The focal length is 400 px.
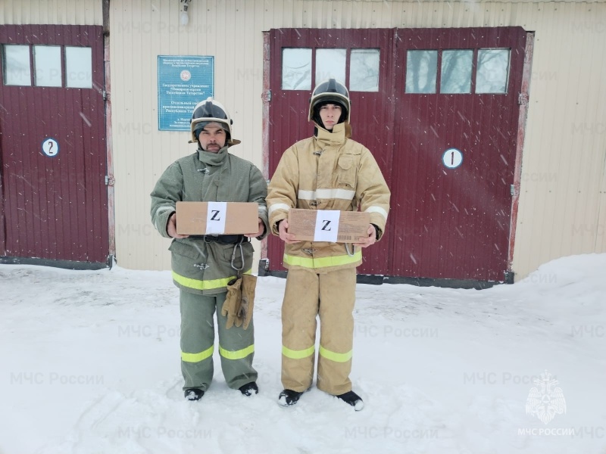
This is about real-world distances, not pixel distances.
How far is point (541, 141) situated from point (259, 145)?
136 inches

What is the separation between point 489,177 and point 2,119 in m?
6.38

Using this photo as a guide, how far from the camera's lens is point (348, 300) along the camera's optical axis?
2.55m

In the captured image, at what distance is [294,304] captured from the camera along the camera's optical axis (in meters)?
2.56

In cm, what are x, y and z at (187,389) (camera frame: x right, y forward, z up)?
(-75, 259, -106)

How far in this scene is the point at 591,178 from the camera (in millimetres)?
4793

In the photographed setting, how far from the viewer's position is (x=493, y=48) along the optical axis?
471 cm

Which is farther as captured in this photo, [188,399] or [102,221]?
[102,221]

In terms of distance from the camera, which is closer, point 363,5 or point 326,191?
point 326,191

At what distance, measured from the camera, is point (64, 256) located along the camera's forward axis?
18.1 ft

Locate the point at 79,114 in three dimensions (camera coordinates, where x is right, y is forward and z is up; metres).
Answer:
(-2.93, 5.23, 1.48)

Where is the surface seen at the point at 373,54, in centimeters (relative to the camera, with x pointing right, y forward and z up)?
(86, 486, 211)

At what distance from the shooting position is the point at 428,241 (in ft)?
16.6

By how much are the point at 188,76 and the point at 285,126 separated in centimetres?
136

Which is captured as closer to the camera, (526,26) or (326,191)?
(326,191)

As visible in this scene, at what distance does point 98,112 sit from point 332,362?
4553 millimetres

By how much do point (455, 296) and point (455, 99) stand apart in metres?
2.38

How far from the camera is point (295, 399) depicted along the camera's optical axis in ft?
8.39

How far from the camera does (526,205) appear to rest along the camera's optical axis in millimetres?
4902

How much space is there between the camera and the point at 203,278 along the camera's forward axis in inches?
98.8

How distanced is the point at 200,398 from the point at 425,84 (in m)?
4.24
